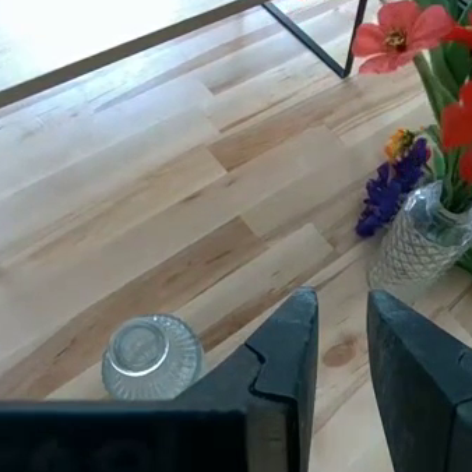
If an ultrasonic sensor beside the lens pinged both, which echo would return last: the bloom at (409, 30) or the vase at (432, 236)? The vase
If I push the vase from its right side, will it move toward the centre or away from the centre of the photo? Toward the centre
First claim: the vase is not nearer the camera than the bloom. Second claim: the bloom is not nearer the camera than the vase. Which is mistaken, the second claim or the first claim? The second claim
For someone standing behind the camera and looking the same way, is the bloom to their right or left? Right
